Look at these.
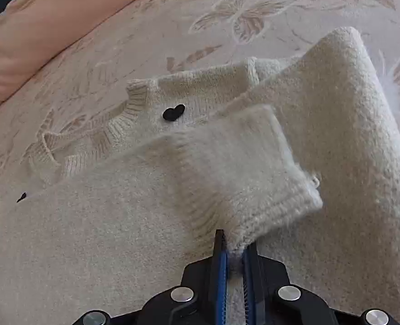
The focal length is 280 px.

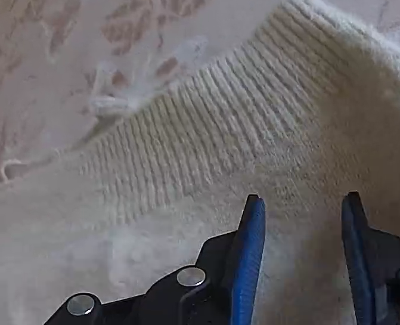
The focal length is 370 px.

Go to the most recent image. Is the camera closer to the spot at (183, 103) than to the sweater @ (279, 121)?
No
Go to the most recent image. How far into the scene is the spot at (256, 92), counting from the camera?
17 cm.
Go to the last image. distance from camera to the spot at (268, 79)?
Estimated at 16 cm.
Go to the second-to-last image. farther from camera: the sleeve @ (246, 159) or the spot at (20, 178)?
I think the spot at (20, 178).
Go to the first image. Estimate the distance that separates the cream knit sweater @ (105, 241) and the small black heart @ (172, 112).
They're about 11 cm apart.
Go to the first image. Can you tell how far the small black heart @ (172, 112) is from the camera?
22 cm, roughly.
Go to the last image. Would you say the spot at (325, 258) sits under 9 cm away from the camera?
No
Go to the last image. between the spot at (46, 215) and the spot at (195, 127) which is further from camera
Looks like the spot at (46, 215).
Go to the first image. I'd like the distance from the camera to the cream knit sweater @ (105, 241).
About 18 cm from the camera.
